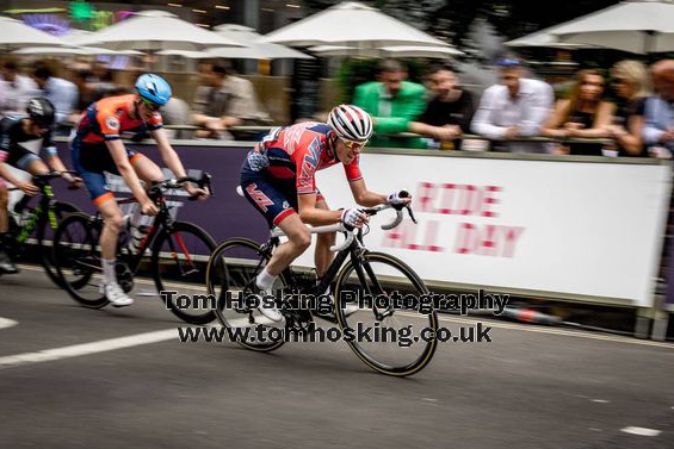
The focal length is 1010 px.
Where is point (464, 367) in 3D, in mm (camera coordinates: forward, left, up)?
(7387, -938, -1052)

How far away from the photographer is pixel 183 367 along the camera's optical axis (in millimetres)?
7078

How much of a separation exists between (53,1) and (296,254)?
27.6 meters

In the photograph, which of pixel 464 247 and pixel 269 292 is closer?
pixel 269 292

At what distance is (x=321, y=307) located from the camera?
726 centimetres

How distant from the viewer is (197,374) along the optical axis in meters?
6.88

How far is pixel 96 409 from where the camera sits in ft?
19.4

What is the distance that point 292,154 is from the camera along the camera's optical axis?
7.07m

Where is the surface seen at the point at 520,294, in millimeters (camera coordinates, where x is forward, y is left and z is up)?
(9346, -1708, -654)

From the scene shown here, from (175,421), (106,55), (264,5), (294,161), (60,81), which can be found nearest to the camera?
(175,421)

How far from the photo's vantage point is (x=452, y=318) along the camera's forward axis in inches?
369

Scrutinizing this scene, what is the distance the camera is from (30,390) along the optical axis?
6.29 meters

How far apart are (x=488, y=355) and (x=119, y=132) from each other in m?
3.63

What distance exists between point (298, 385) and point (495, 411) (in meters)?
1.33

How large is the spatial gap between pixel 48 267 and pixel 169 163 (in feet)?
6.58

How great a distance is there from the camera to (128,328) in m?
8.42

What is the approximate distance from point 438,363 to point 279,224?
1575mm

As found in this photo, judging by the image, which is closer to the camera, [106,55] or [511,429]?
[511,429]

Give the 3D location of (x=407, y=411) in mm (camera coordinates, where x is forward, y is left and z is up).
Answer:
(6132, -429, -1143)

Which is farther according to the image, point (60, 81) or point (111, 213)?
point (60, 81)

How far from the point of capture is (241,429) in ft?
18.5

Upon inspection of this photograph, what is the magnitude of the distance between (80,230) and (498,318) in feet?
13.1

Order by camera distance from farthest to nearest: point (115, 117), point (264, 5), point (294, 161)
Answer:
point (264, 5)
point (115, 117)
point (294, 161)
